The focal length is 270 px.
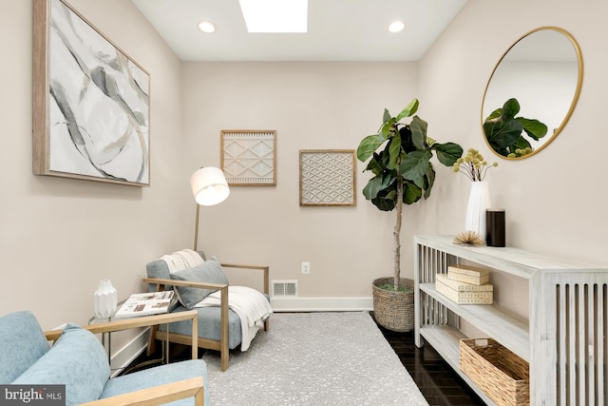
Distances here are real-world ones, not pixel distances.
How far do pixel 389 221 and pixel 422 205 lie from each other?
383 mm

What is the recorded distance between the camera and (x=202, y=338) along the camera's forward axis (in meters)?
2.01

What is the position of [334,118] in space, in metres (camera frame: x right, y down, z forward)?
(0.35, -0.97, 3.09)

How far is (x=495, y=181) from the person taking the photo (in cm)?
187

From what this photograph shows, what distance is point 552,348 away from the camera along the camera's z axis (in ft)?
3.66

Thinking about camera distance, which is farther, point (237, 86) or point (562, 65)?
point (237, 86)

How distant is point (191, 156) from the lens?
3080 millimetres

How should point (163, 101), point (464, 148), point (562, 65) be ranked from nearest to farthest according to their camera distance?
point (562, 65) → point (464, 148) → point (163, 101)

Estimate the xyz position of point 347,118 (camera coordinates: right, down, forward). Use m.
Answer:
(0.50, -0.97, 3.09)

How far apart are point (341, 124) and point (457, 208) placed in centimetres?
151

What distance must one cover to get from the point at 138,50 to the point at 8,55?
3.83 ft

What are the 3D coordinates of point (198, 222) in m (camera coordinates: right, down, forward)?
(-1.13, 0.21, 2.87)

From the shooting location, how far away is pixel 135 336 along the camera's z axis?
7.18 feet

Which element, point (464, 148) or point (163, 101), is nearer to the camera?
point (464, 148)

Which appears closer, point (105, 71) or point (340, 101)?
point (105, 71)

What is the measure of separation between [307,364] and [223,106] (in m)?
2.72

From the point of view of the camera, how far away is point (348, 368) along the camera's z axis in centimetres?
201

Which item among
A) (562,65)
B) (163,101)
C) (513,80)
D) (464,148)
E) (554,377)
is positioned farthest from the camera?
(163,101)

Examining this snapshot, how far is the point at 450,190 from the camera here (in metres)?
2.45

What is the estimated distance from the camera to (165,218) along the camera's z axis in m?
2.68

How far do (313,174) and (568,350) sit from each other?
2.38 meters

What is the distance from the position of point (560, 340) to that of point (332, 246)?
2.11 metres

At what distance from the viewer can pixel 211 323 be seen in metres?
2.00
